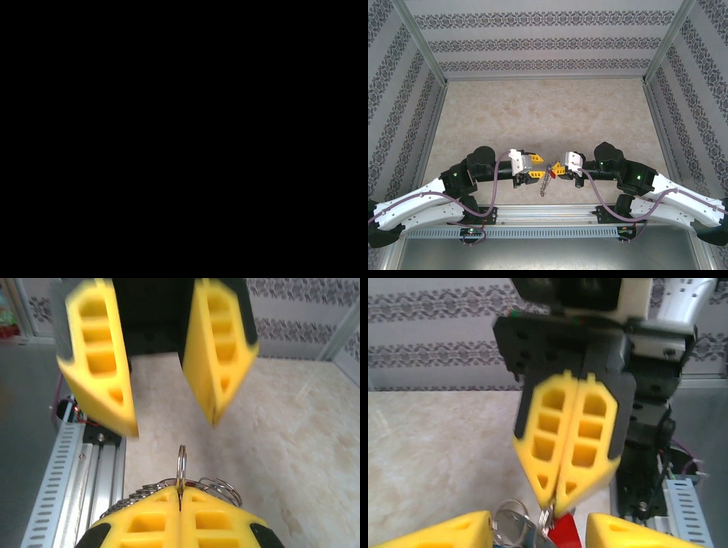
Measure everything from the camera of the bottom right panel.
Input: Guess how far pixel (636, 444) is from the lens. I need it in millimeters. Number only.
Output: 415
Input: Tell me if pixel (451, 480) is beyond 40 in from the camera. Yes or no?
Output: no
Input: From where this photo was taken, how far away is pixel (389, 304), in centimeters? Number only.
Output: 71.4
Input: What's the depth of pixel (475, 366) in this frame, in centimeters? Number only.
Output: 78.7
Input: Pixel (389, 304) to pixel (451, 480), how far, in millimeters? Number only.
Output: 503
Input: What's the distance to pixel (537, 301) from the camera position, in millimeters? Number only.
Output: 130
